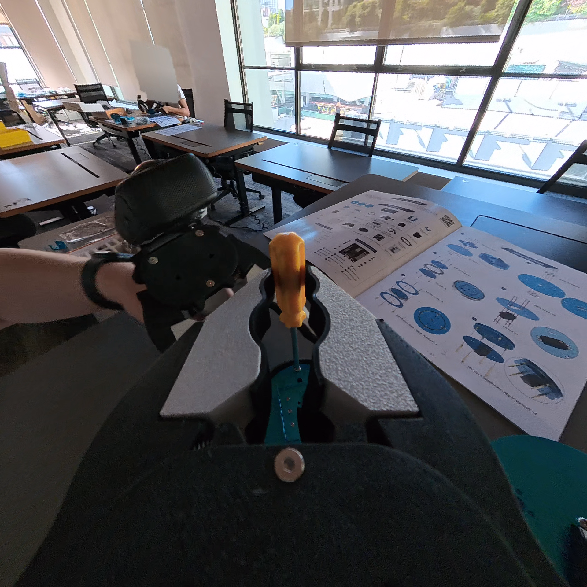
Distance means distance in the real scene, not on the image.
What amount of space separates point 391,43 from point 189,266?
3.641m

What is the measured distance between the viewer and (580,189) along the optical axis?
2013 millimetres

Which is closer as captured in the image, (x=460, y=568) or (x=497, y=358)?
(x=460, y=568)

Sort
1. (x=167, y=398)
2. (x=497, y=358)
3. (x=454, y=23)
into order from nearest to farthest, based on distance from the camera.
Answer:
(x=167, y=398) < (x=497, y=358) < (x=454, y=23)

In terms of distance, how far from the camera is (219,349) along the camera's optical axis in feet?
0.270

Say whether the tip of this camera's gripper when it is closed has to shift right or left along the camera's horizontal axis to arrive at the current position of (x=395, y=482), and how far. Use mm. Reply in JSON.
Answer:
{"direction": "right", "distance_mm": 21}

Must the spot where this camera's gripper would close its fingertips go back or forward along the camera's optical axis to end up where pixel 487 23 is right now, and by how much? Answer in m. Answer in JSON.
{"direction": "forward", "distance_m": 1.963}

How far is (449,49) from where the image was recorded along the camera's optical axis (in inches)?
96.11

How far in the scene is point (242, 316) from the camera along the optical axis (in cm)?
9.7

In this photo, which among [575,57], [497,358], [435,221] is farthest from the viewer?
[575,57]

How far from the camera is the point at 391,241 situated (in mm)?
378

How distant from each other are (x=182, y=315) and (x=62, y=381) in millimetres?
175

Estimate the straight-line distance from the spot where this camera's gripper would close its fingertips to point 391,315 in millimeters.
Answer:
187

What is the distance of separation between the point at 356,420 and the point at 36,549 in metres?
0.247

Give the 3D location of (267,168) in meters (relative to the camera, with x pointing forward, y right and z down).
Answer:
(1.857, -0.193, -0.942)

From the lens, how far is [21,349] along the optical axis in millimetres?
1646

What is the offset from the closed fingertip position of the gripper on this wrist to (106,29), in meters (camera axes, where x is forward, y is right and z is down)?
(4.841, -3.784, -5.335)

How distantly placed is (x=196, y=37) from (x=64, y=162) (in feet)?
11.656

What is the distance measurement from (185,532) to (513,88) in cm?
366.7

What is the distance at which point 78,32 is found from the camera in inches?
196.18

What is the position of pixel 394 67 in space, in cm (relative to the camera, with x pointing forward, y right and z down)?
(277.9, 114.4, -254.8)

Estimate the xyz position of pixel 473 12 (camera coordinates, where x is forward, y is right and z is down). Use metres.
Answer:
(2.141, 1.562, -2.439)

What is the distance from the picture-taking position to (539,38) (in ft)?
6.804

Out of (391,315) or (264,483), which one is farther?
(391,315)

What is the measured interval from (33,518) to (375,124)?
244.8 cm

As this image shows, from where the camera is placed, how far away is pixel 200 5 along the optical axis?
11.710ft

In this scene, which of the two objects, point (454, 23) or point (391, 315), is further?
point (454, 23)
